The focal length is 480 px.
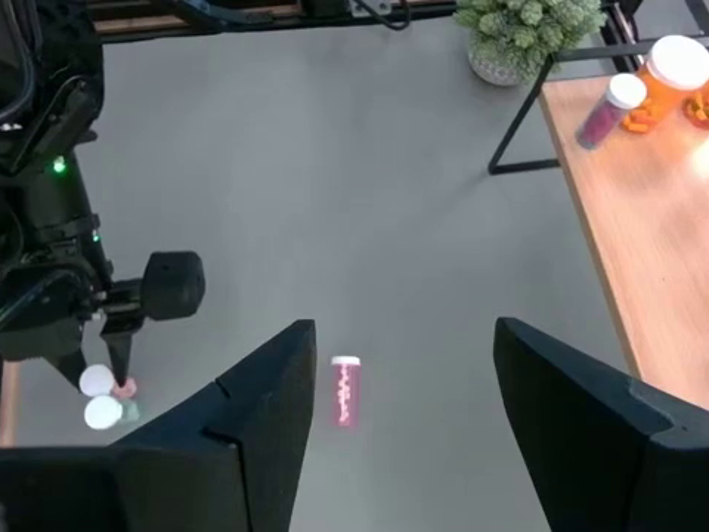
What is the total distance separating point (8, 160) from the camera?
11.05 inches

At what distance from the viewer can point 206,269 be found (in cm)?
50.2

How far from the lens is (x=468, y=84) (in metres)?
0.589

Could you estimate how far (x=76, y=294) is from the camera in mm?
321

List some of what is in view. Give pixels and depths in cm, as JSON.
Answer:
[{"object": "small pink bottle", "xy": [343, 390], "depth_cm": 45.7}]

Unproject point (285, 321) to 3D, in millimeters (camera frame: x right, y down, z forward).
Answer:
(-68, 55, 484)

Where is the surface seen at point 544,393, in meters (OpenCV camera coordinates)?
(0.033, 0.022, 0.083)

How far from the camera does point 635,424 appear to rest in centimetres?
6.1

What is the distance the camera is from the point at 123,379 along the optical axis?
1.359 ft

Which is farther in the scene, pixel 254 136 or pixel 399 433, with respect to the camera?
pixel 254 136

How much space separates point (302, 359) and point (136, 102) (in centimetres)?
58.8

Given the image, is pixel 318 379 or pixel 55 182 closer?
pixel 55 182

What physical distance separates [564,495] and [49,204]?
0.345m

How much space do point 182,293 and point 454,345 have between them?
261mm

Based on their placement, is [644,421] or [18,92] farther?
[18,92]

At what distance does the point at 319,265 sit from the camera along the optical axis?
1.657ft

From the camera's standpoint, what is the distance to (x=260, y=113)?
0.571 m

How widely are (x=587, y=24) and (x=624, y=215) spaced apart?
0.237 meters
